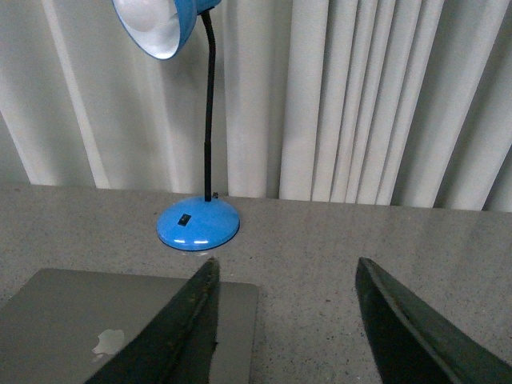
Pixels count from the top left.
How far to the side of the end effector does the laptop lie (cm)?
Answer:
Approximately 23.1 cm to the left.
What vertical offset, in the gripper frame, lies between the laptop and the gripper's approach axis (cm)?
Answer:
Approximately 24.5 cm down.
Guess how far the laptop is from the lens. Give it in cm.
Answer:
Estimated at 37.0 cm.
